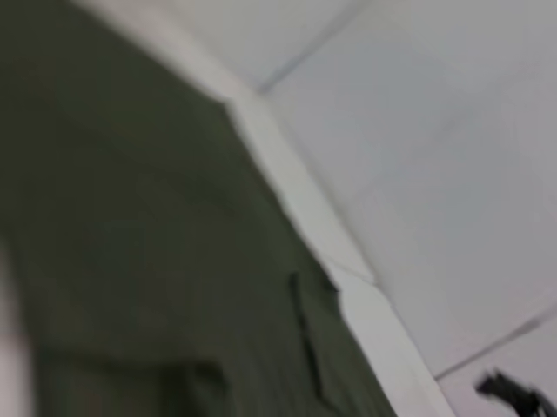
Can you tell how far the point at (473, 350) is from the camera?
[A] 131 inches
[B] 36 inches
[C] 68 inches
B
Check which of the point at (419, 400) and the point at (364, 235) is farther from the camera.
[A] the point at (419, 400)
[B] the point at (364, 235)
B
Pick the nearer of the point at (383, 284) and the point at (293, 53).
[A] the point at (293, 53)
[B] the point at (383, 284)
B
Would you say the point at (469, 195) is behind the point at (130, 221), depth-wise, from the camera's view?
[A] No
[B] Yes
B
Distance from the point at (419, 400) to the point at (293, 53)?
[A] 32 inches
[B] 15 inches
A
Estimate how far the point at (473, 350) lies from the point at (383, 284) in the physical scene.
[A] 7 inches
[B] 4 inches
A
